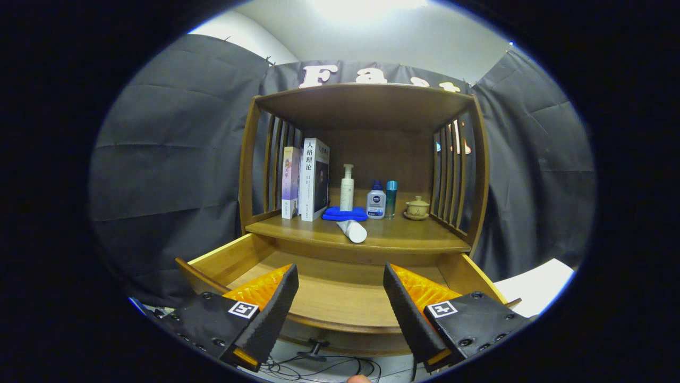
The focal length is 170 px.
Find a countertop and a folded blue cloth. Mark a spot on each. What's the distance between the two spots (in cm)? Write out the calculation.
Countertop: pixel (404, 236), depth ≈ 37.5 cm
Folded blue cloth: pixel (345, 214), depth ≈ 51.7 cm
Offset across the image ≈ 14.2 cm
Depth offset = 51.7 − 37.5 = 14.2 cm
Total distance = √(offset across the image² + depth offset²) = √(14.2² + 14.2²) = 20.1 cm
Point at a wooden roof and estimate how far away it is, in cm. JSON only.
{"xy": [367, 103], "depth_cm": 40.6}
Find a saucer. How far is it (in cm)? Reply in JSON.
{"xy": [416, 218], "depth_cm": 52.8}
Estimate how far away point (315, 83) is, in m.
1.144
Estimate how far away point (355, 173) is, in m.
0.665
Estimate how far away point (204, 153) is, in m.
0.684
